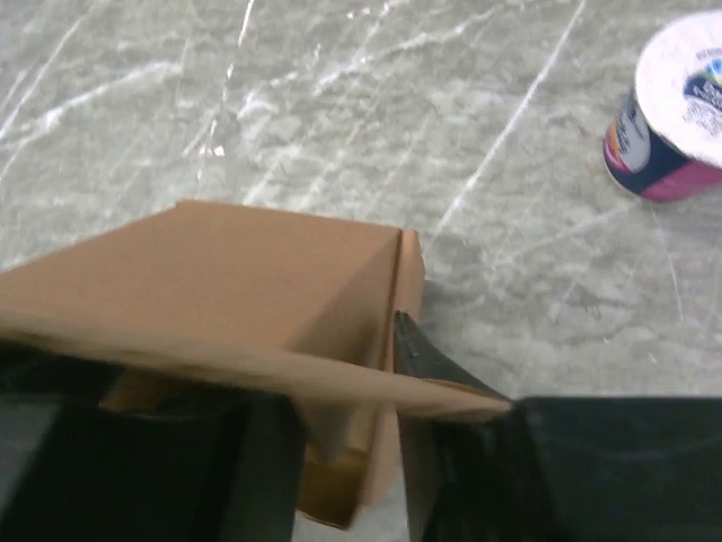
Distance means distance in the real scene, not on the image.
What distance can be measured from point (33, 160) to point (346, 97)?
0.206 m

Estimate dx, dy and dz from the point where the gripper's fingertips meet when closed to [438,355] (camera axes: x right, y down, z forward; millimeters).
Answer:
(22, 2, -45)

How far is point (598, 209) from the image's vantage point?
23.8 centimetres

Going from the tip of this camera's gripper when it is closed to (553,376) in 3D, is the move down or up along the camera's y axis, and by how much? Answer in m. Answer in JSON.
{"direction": "down", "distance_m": 0.036}

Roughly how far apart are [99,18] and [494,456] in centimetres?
37.9

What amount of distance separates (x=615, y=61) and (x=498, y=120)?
7.8cm

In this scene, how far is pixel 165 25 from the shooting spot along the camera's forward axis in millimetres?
297

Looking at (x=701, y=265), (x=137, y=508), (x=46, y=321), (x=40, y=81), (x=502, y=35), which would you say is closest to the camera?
(x=137, y=508)

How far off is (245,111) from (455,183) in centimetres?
13.7

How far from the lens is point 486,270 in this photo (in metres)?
0.237

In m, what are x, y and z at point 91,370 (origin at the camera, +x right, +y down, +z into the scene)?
(-0.061, 0.022, 0.096)

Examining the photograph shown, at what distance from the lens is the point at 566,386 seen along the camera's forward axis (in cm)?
21.9

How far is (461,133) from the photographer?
0.842ft

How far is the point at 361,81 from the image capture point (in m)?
0.271

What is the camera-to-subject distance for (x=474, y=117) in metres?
0.258

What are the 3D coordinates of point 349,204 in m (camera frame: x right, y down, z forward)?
(-0.012, -0.036, 0.253)

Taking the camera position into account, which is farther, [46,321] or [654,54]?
[654,54]

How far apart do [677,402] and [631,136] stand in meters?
0.206

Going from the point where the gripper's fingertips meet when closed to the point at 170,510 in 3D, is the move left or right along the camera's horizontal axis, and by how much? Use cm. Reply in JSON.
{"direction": "left", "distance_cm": 1.9}

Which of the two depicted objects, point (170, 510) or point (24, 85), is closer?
point (170, 510)

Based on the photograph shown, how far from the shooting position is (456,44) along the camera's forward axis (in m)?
0.271

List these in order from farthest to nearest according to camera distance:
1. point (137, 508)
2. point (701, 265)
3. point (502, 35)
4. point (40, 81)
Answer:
point (40, 81)
point (502, 35)
point (701, 265)
point (137, 508)

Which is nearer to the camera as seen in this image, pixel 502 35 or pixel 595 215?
pixel 595 215

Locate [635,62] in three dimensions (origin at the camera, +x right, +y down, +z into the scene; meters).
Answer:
(0.156, -0.120, 0.257)

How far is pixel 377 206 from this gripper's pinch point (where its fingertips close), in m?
0.116

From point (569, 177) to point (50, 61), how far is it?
1.132ft

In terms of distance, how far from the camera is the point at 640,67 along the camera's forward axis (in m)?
0.186
